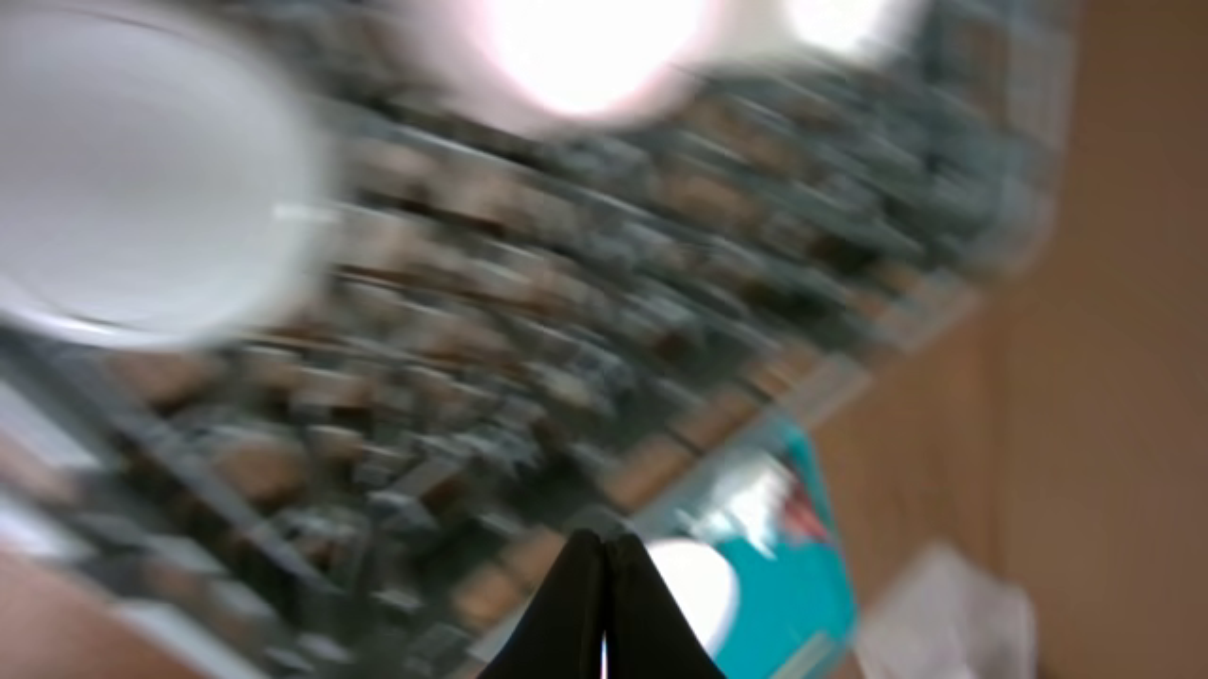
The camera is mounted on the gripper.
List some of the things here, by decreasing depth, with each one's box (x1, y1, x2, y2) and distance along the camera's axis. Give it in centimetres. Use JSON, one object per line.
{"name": "white bowl", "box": [647, 538, 740, 656], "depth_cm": 52.7}
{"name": "metal dish rack", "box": [0, 0, 1074, 677], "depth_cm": 33.6}
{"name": "white plate", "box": [0, 0, 330, 349], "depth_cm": 16.3}

